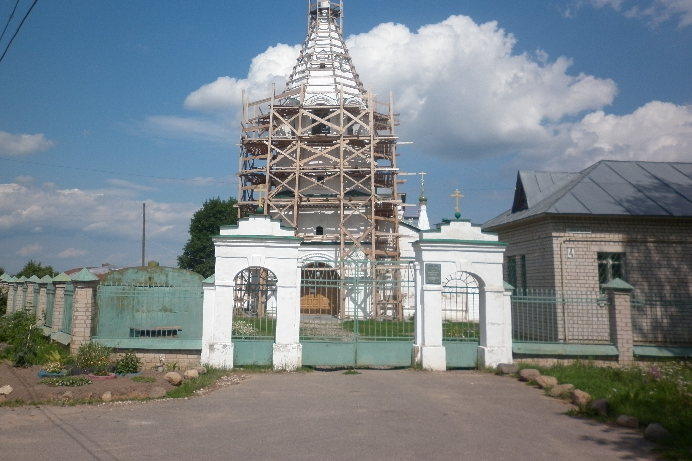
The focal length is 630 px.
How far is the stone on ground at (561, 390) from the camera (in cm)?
969.5
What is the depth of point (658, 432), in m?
7.070
